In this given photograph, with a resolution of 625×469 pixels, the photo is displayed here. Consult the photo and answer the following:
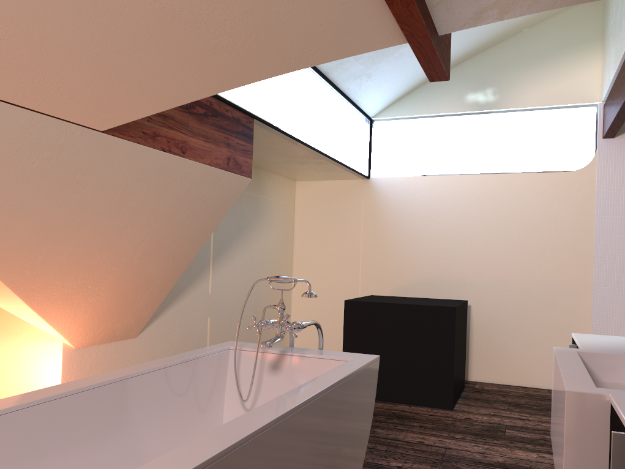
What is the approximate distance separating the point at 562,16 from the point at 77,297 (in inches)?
185

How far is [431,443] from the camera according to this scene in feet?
10.7

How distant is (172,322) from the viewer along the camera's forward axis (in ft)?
12.5

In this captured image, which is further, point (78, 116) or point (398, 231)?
point (398, 231)

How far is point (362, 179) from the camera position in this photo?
18.0 feet

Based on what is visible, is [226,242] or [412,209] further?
[412,209]

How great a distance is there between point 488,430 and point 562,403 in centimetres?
262

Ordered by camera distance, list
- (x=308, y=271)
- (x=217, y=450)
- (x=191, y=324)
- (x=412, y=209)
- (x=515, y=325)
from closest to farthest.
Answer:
1. (x=217, y=450)
2. (x=191, y=324)
3. (x=515, y=325)
4. (x=412, y=209)
5. (x=308, y=271)

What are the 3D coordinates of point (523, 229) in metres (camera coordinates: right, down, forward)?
(1.90, -0.04, 4.89)

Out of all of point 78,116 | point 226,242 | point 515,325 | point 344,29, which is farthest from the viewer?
point 515,325

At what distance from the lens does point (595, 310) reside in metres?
4.63

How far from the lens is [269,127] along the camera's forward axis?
11.3ft

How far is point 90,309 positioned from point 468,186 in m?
3.57

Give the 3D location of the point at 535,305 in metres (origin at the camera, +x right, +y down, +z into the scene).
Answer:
(1.99, 0.64, 4.82)

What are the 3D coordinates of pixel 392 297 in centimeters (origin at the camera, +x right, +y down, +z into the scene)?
(72, 56, 484)

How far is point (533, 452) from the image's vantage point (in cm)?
314

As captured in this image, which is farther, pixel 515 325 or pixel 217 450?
pixel 515 325

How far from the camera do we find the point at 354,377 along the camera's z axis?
2.14 meters

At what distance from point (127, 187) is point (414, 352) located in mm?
2575

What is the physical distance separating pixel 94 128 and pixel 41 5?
2.07 ft

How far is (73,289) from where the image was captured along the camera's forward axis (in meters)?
2.61

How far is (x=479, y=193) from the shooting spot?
5.06m

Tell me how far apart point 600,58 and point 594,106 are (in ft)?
1.37
